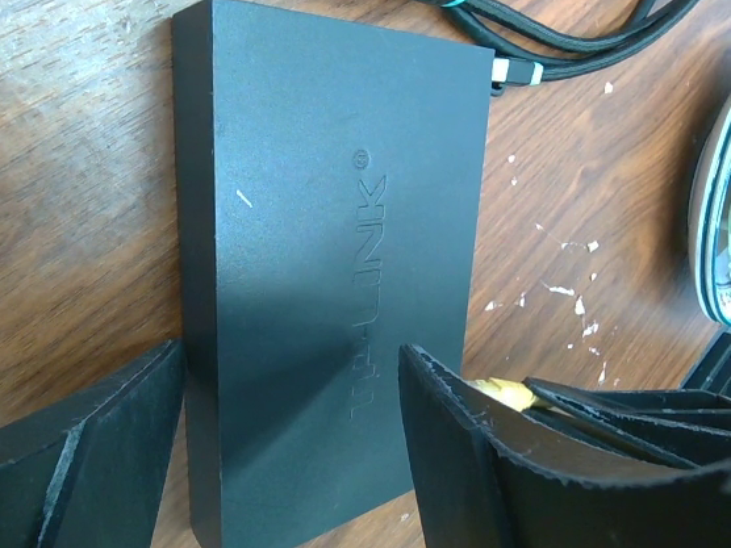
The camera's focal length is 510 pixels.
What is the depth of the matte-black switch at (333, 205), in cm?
15.5
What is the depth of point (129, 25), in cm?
12.6
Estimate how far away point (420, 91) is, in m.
0.148
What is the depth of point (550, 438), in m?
0.081
